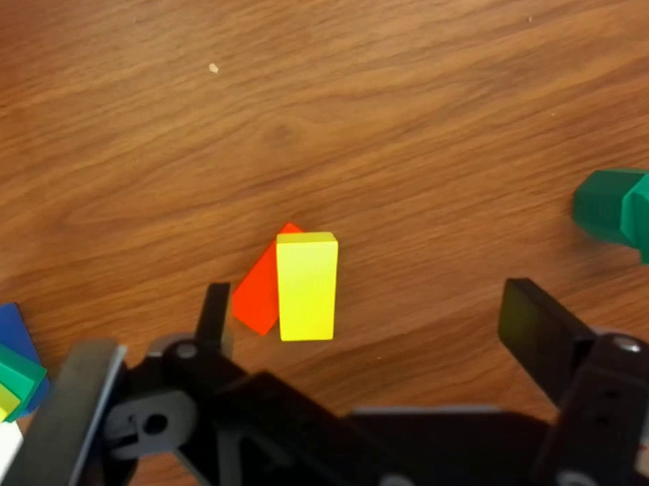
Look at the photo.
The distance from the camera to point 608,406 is 9.2 cm.
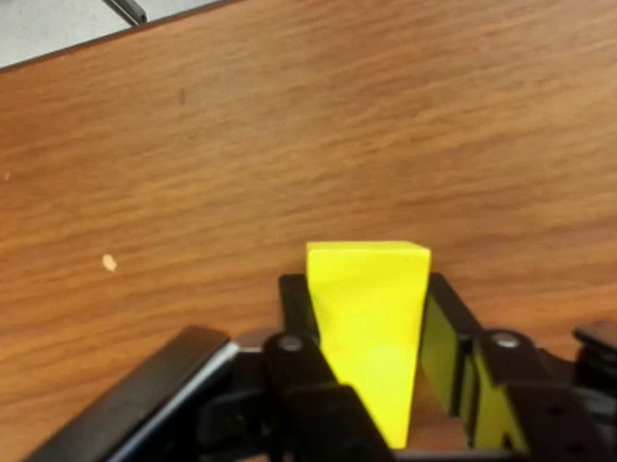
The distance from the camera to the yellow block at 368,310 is 15.9 cm.
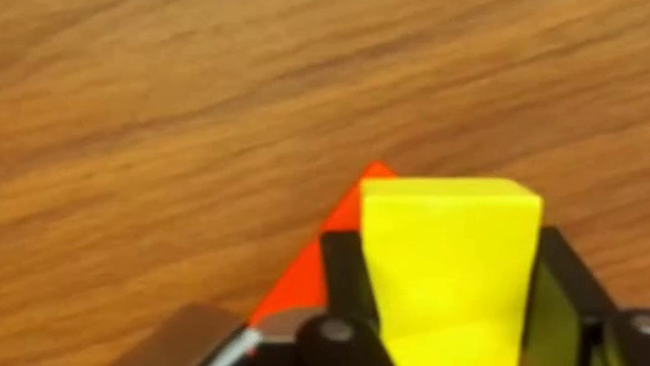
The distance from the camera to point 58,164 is 21.4 cm.
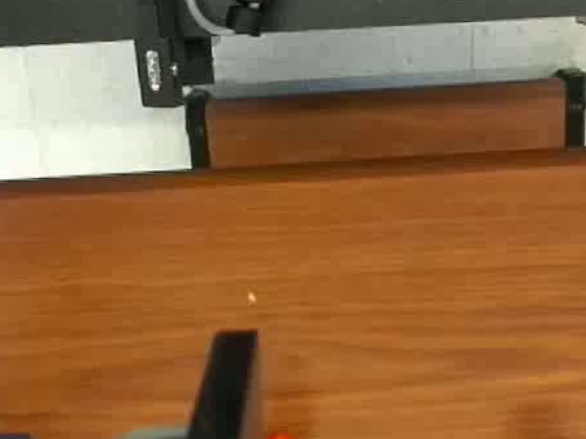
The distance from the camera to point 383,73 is 130.4 cm.
